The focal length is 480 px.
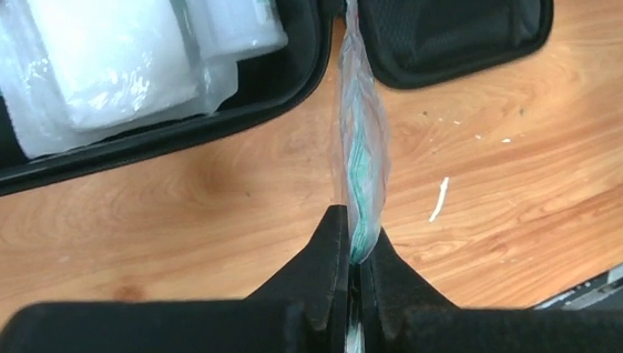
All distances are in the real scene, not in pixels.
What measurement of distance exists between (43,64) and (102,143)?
1.66 inches

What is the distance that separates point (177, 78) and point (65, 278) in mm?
125

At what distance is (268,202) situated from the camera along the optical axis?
11.77 inches

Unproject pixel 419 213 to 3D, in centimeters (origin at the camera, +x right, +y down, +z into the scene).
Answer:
(7.6, 2.6, 33.2)

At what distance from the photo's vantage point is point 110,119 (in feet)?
0.763

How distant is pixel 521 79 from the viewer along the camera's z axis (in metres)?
0.348

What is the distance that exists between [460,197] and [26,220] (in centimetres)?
26.8

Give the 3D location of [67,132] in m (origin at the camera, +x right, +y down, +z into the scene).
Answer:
(-0.112, -0.020, 0.230)

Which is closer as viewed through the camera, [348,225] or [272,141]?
[348,225]

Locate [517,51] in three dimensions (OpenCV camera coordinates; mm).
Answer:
(145, -88, 323)

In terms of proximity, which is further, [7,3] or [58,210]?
[58,210]

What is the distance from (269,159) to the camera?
296 mm

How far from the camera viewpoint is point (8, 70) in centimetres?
21.9

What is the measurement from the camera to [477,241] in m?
0.349

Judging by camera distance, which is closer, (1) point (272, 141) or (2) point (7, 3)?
(2) point (7, 3)

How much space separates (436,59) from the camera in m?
0.291

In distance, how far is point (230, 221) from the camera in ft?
0.960

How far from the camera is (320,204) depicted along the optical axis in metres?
0.309

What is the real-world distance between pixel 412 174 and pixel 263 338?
30.3 centimetres

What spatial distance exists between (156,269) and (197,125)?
91 millimetres

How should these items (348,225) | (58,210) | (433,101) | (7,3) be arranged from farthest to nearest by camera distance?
1. (433,101)
2. (58,210)
3. (7,3)
4. (348,225)

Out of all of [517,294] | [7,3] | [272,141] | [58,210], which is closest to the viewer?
[7,3]

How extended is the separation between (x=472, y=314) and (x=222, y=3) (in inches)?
9.35
